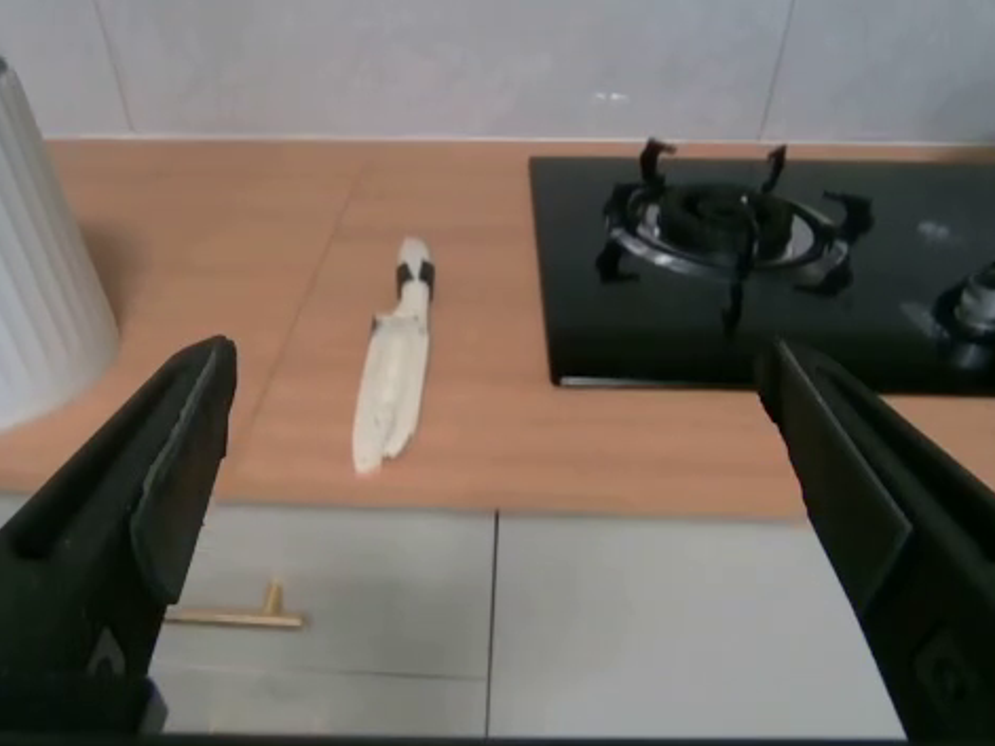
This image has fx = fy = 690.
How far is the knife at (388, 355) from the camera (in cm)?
47.9
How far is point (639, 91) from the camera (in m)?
0.807
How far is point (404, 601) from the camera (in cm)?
46.6
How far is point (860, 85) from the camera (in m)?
0.790
